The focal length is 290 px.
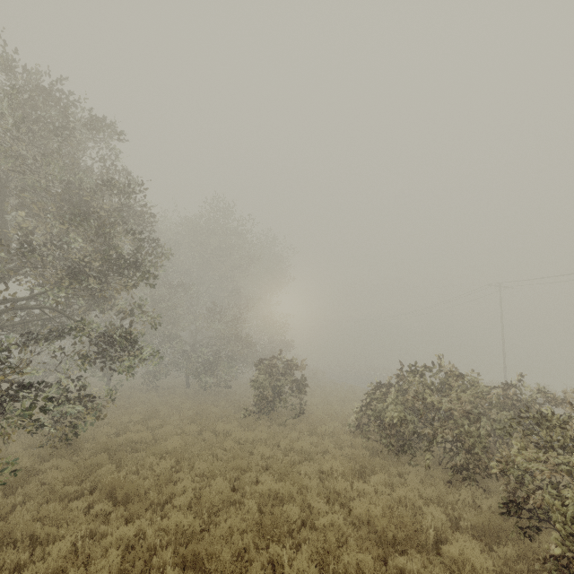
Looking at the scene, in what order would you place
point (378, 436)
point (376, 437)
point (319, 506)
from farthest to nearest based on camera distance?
point (376, 437), point (378, 436), point (319, 506)

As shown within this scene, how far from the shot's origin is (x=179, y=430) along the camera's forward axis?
12.4 meters

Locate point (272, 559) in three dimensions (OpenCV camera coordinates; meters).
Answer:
(-0.26, 4.83, 5.10)

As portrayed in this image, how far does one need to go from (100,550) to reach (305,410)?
550 inches

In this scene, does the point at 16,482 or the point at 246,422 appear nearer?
the point at 16,482

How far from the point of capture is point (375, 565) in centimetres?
488

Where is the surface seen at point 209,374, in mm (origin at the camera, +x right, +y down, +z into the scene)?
(-5710, 6437, 21125)

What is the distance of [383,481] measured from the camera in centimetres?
809

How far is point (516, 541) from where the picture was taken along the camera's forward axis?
547 cm

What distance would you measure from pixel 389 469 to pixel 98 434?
11.2 metres

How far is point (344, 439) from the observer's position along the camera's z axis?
1183 cm

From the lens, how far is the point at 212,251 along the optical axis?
2427 cm

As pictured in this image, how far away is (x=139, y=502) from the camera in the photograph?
643cm

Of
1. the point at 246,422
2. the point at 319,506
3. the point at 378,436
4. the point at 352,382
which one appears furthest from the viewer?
the point at 352,382

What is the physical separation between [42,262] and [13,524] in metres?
5.74

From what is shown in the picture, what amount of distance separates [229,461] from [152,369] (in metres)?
15.6

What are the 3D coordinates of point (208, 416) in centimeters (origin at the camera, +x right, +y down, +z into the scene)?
(-406, 671, 1486)

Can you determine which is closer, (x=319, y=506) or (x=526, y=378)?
(x=319, y=506)

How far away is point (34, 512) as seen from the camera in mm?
6250

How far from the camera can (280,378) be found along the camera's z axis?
15602mm

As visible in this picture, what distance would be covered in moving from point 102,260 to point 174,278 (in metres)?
15.8

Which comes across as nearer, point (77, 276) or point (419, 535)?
point (419, 535)
